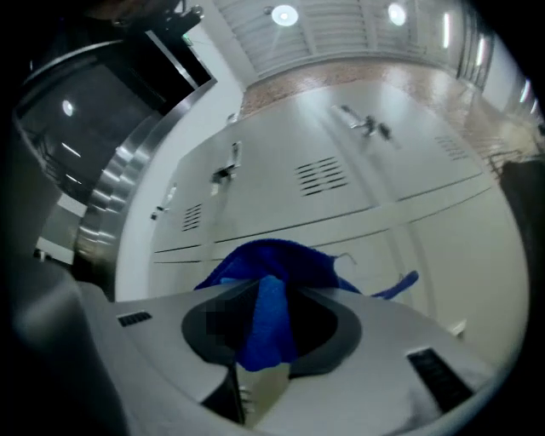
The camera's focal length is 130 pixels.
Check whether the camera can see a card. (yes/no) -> no
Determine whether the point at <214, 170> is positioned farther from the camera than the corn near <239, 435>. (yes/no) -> I don't see any corn in this image.
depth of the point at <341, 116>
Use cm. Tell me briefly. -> Approximately 21.0 centimeters.
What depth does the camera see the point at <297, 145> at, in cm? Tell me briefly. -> Maybe 22.1 centimeters.
